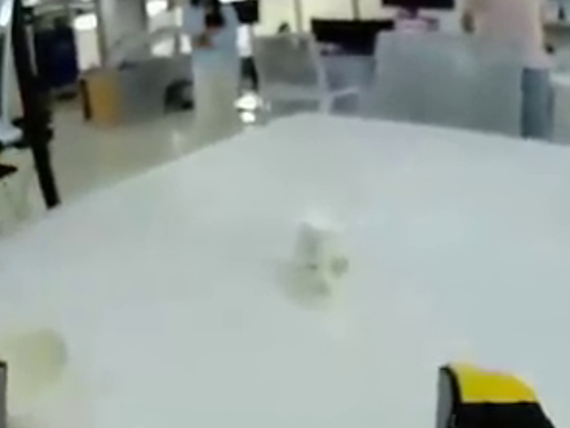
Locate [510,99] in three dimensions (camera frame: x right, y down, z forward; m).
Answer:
(0.603, -0.282, 0.934)

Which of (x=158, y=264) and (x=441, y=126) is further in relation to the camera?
(x=441, y=126)

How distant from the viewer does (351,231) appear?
536 mm

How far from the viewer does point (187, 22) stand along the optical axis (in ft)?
9.501

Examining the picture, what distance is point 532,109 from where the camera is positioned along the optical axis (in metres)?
2.017

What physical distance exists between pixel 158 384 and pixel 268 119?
2.198 meters

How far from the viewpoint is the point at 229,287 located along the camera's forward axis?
0.429 metres

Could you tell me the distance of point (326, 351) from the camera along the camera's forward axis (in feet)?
1.103

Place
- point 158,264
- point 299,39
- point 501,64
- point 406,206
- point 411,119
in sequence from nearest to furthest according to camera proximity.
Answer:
1. point 158,264
2. point 406,206
3. point 501,64
4. point 411,119
5. point 299,39

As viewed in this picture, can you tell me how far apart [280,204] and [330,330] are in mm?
291

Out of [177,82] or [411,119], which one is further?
[177,82]

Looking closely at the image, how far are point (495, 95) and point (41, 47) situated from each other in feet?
19.855

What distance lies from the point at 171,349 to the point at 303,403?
12.8 cm

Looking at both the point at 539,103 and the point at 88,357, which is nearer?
the point at 88,357

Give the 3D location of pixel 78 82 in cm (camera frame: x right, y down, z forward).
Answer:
(-298.0, -193.4, 524.7)

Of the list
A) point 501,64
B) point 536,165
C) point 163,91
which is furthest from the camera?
point 163,91

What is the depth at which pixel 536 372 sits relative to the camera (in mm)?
283

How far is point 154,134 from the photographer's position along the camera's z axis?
4521 millimetres

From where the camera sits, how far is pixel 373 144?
0.913 m

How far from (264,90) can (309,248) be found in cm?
210.7

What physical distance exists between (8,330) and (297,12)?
20.142 feet

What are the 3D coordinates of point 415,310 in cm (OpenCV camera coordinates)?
(12.9, 9.4, 38.0)

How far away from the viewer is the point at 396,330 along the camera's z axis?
0.357 metres
